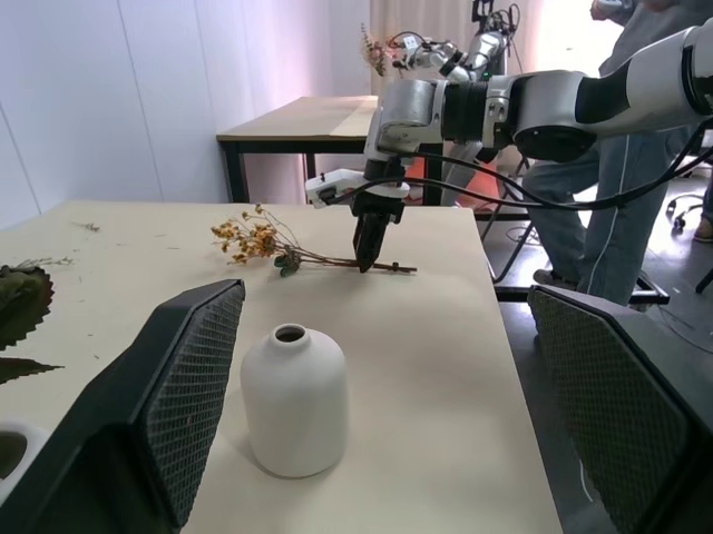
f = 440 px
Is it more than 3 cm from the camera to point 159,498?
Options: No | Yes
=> Yes
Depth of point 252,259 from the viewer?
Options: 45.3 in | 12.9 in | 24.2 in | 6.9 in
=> 24.2 in
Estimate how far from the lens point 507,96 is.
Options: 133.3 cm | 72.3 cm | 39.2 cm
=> 39.2 cm
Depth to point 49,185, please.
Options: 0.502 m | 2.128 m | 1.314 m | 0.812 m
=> 0.812 m
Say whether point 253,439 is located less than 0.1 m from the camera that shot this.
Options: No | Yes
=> No
